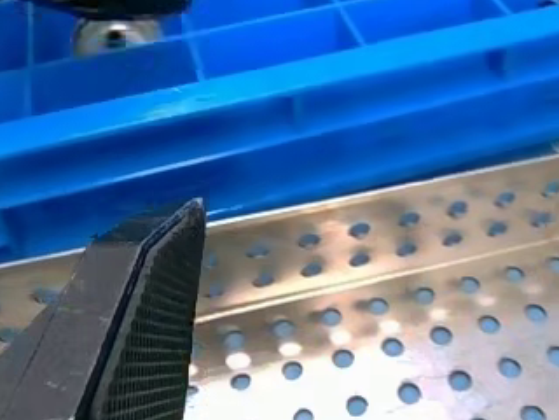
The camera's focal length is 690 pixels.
Q1. Work out how far point <358, 83> is from the camera's viewpoint. [cm]
A1. 18.7 cm

Q2. how far away is point <351, 382> from the camera in this shot
[cm]
A2. 19.2 cm

Q3. How long would a straight line from point <322, 130> to point <351, 382> be? [cm]
A3. 7.0 cm

